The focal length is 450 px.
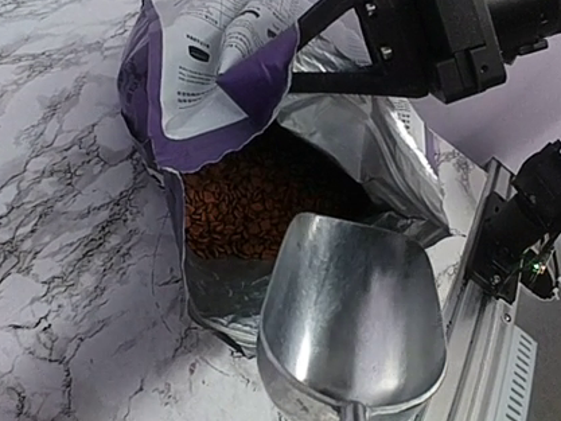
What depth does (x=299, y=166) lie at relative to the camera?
0.311 metres

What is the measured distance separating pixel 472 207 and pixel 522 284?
4.79 inches

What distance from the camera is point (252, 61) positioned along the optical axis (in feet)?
0.662

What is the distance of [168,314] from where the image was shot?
0.307 metres

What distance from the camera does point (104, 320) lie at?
28.4cm

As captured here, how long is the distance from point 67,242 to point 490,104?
620mm

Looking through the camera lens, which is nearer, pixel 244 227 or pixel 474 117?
pixel 244 227

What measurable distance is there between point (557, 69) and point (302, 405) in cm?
65.9

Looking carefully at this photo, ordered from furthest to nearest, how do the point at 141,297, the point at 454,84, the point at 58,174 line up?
the point at 58,174, the point at 141,297, the point at 454,84

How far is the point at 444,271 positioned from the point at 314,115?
0.931 feet

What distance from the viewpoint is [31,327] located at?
0.259 metres

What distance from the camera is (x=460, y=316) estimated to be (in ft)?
1.354

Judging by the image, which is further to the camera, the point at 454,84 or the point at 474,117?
the point at 474,117

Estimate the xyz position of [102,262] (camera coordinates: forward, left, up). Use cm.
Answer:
(31.1, 12.9, -3.7)

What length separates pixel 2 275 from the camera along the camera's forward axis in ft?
0.892

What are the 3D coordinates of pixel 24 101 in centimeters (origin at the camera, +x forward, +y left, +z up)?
(37.9, 24.4, 10.1)

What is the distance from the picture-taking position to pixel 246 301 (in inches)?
9.64

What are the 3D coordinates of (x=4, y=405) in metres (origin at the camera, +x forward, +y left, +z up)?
(0.221, 0.168, -0.112)

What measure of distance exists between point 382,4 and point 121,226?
25.0 centimetres

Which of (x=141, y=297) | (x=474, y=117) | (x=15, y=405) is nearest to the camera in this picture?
(x=15, y=405)

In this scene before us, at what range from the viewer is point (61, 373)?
0.249 m

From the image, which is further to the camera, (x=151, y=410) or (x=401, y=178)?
(x=151, y=410)

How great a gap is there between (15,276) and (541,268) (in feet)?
1.888
